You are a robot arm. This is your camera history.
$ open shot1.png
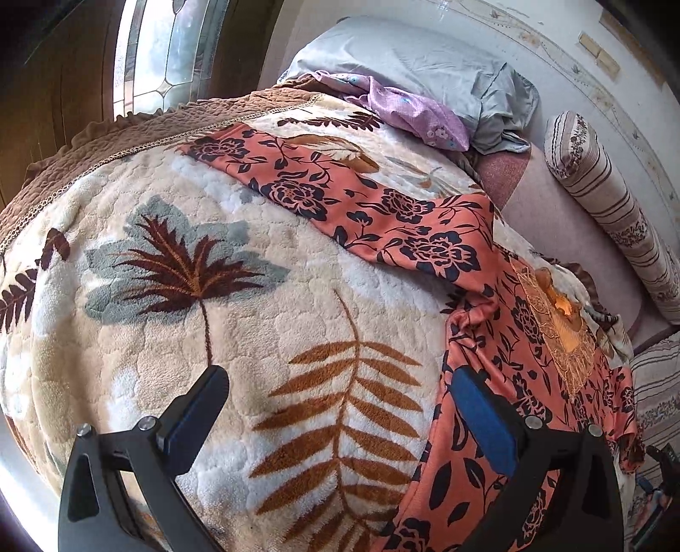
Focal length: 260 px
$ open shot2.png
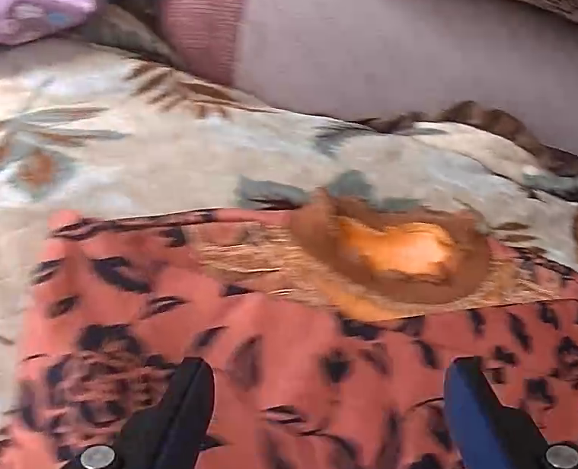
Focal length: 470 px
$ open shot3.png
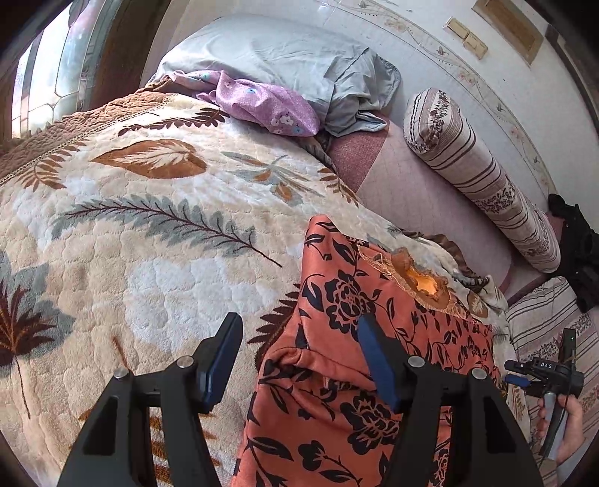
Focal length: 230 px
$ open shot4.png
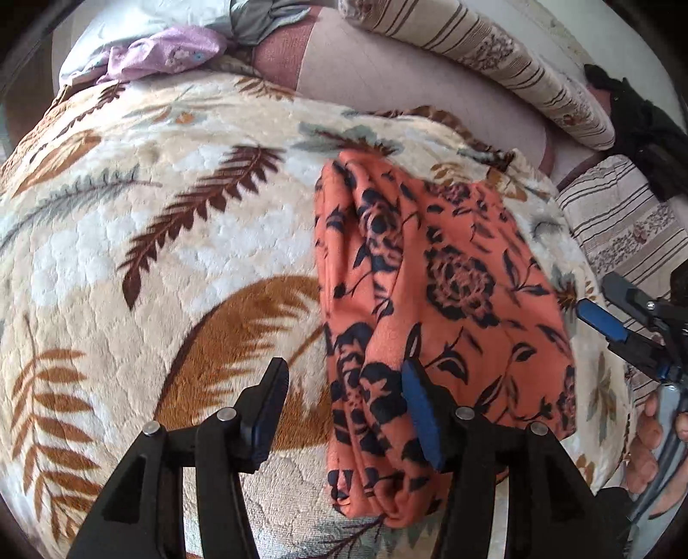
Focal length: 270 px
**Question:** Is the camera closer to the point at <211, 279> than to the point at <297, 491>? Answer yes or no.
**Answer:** No.

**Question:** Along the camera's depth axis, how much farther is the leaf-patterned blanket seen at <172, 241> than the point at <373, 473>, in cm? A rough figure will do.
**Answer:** Roughly 7 centimeters farther from the camera.

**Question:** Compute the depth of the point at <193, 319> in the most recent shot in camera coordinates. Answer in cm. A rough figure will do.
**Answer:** It's 14 centimeters away.

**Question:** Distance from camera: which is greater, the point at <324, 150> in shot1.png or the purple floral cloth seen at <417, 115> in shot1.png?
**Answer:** Probably the purple floral cloth seen at <417, 115> in shot1.png.

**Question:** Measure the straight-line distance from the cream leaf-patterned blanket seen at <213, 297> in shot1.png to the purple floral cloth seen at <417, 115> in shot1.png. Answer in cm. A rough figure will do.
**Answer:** Estimated: 47 centimeters.

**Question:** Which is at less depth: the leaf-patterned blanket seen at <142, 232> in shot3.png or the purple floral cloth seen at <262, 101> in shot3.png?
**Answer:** the leaf-patterned blanket

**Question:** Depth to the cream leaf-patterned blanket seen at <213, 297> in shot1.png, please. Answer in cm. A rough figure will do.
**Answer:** The cream leaf-patterned blanket seen at <213, 297> in shot1.png sits about 15 centimeters away.

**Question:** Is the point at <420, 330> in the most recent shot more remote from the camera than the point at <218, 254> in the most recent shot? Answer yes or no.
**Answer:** No.

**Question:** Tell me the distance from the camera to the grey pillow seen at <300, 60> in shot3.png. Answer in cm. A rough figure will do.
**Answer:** I'd estimate 40 centimeters.

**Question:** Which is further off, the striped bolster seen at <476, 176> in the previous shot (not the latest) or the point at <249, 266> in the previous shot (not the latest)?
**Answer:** The striped bolster seen at <476, 176> in the previous shot (not the latest) is deeper.

